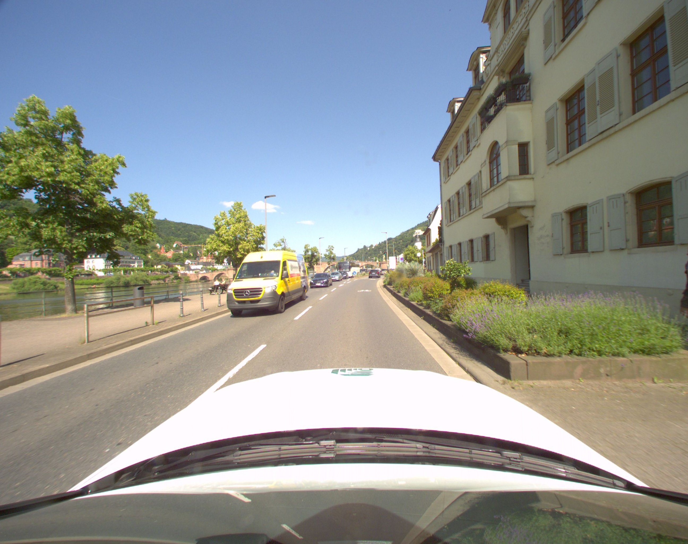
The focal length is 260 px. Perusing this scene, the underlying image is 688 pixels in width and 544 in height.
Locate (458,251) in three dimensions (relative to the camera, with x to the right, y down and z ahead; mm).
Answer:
(8341, -1428, 19504)

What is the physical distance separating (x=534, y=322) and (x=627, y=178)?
246 inches

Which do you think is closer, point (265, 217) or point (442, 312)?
point (442, 312)

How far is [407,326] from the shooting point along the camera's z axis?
22.2ft

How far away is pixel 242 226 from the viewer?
21.4m

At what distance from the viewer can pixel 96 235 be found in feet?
36.3

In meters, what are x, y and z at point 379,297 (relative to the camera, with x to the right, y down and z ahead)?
(1.65, 1.44, 13.73)

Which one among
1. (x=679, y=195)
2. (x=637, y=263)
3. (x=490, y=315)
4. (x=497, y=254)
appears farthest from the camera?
(x=497, y=254)

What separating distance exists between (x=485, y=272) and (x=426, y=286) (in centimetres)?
880

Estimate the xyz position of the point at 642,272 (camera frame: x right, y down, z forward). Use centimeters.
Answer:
(724, 5, 635)

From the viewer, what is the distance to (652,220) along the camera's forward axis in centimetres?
624

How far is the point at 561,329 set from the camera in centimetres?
350

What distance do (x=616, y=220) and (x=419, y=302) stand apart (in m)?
5.76

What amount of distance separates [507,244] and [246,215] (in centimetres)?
1981

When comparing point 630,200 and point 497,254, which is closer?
point 630,200

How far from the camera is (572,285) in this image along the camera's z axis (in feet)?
28.0

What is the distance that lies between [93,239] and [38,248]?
2.44 metres

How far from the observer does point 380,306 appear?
1053cm

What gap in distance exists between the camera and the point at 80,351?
5383mm

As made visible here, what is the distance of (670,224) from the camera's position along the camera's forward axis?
5.61 meters

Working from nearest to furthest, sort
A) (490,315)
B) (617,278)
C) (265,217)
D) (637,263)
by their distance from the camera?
(490,315) → (637,263) → (617,278) → (265,217)

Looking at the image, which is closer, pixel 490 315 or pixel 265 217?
pixel 490 315

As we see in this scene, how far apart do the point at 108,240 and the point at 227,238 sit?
8627 millimetres
